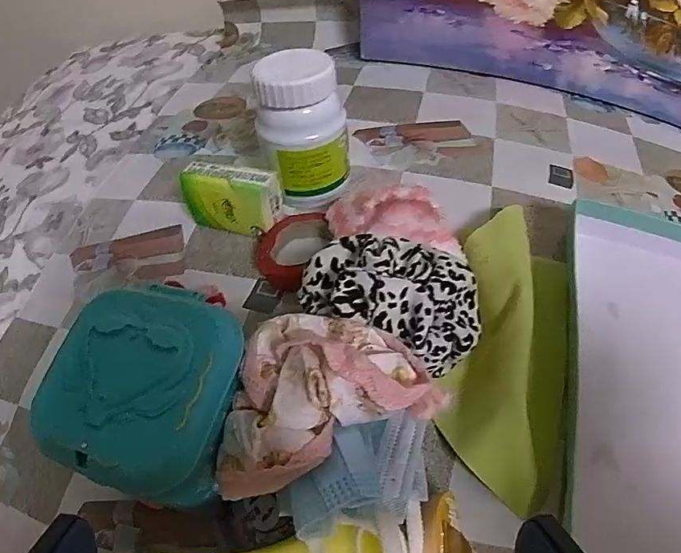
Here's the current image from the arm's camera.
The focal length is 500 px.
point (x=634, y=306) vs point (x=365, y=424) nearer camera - Point (x=365, y=424).
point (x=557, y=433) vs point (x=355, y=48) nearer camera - Point (x=557, y=433).
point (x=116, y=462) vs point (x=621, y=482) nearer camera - Point (x=116, y=462).
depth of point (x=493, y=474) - 20.7 centimeters.
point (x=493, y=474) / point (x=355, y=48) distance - 45.5 centimeters.
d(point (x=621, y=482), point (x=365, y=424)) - 14.4 centimeters.
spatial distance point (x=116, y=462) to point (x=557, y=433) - 20.7 centimeters.
